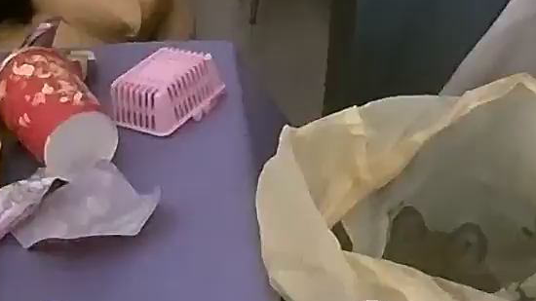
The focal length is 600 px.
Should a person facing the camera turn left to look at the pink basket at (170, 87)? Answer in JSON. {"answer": "no"}
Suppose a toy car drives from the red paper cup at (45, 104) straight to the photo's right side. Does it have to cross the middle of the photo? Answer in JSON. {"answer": "yes"}
